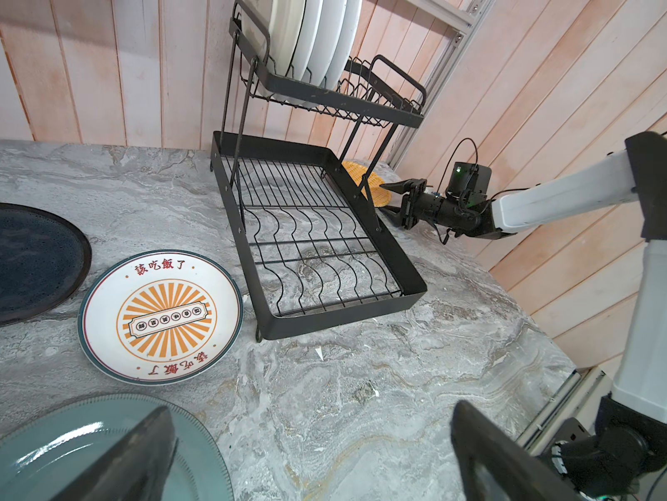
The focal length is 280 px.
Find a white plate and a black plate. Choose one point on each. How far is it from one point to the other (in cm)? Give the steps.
White plate: pixel (174, 289), depth ≈ 38.1 cm
Black plate: pixel (4, 256), depth ≈ 32.8 cm
Offset in the image plane ≈ 17.8 cm
Depth offset = 38.1 − 32.8 = 5.3 cm
Total distance = √(offset in the image plane² + depth offset²) = √(17.8² + 5.3²) = 18.6 cm
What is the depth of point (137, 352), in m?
0.317
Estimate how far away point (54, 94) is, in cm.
46.7
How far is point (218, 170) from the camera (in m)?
0.516
